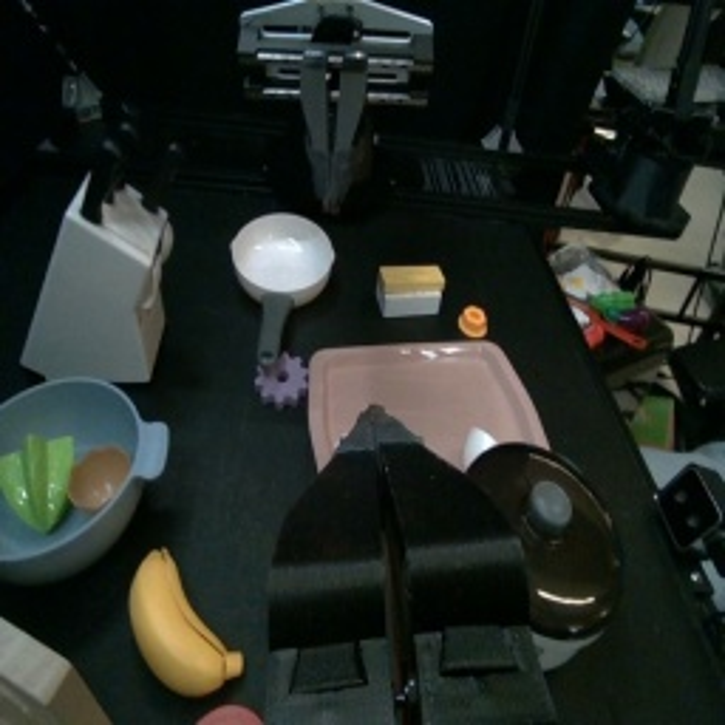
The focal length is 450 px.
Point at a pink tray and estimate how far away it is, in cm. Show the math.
Pixel: (440, 392)
Opposite edges: (309, 407), (530, 403)
Size in pixels = √((530 − 309)² + (407 − 403)²) = 221 px
Real size ≈ 22.0 cm
Distance from the camera = focal length × real size ÷ size in pixels = 450 × 22.0 ÷ 221 = 44.8 cm
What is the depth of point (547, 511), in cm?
27.8
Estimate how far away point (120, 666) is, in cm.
28.6
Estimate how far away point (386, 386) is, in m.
0.454
